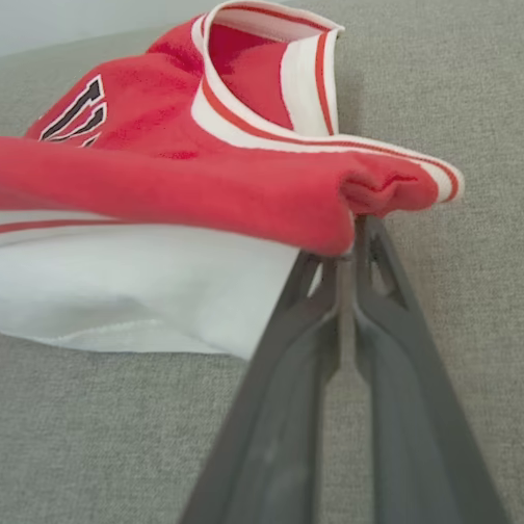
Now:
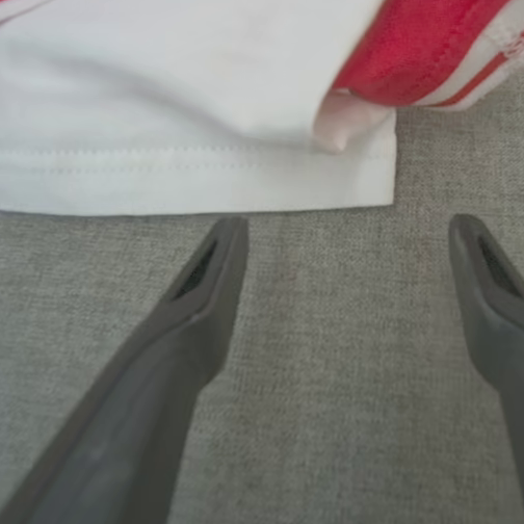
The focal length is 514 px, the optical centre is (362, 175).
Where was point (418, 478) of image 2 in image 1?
[361, 473]
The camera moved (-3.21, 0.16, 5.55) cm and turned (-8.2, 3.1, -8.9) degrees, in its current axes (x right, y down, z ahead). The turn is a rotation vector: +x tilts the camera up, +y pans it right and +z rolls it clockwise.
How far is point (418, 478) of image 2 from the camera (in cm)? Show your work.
Match in image 1: (361, 473)
Lens distortion: small
With the camera's turn undone = (361, 473) rotated by (8.2, -3.1, 8.9) degrees = (297, 377)
Parallax in x = 297 - 418 = -121 px
Pixels from centre = 297 - 362 = -65 px
Depth = (focal length · move right - pixels from centre · move ahead) / parallax = (514 · (-3.21) - (-65) · 5.55) / (-121) = (-1649.94 - (-360.75)) / (-121) = -1289.19 / (-121) = 10.7 cm
